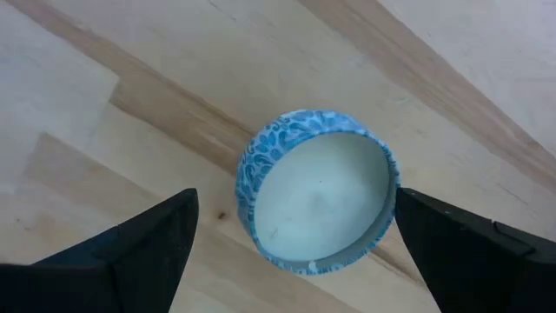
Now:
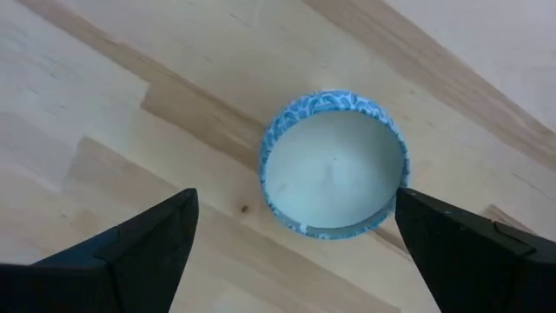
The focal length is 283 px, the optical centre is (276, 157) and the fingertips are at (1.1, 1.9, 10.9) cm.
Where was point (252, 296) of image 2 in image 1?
[229, 309]
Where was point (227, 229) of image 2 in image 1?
[203, 238]
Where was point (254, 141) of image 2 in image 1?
[232, 142]
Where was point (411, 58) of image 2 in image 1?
[402, 62]
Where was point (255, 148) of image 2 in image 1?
[235, 150]
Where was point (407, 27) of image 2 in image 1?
[401, 30]
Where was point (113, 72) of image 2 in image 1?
[79, 63]
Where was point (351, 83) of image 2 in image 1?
[342, 90]
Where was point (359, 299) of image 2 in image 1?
out of view
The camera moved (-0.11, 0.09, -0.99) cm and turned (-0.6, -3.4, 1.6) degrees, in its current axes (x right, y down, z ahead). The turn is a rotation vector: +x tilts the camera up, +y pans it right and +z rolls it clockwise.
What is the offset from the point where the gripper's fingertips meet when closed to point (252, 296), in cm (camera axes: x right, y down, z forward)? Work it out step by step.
Same point in image 1: (229, 309)
Lens distortion: small
With the camera's turn undone = (229, 309) rotated by (0.6, 3.4, -1.6) degrees = (250, 305)
Shift in y = 305 - 296 = 9 px, too small to triangulate
Estimated depth ≈ 18.3 cm
Right of the camera = (x - centre x) · depth / focal length = (252 - 276) · 18.3 / 283 = -1.6 cm
Down from the camera = (y - centre y) · depth / focal length = (296 - 157) · 18.3 / 283 = 9.0 cm
From the fingertips = (right, down, depth) - fingertips = (-1.6, 9.0, 18.3) - (1.1, 1.9, 10.9) = (-2.7, 7.1, 7.4) cm
Is that point where the fingertips would close? no
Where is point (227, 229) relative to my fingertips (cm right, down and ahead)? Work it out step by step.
Same point in image 1: (203, 238)
Lens distortion: small
With the camera's turn undone = (203, 238) rotated by (0.6, 3.4, -1.6) degrees = (223, 236)
Shift in y = 236 - 229 = 7 px, too small to triangulate
Estimated depth ≈ 16.7 cm
Right of the camera = (x - centre x) · depth / focal length = (227 - 276) · 16.7 / 283 = -2.9 cm
Down from the camera = (y - centre y) · depth / focal length = (229 - 157) · 16.7 / 283 = 4.2 cm
From the fingertips = (right, down, depth) - fingertips = (-2.9, 4.2, 16.7) - (1.1, 1.9, 10.9) = (-4.0, 2.3, 5.8) cm
Is that point where the fingertips would close? no
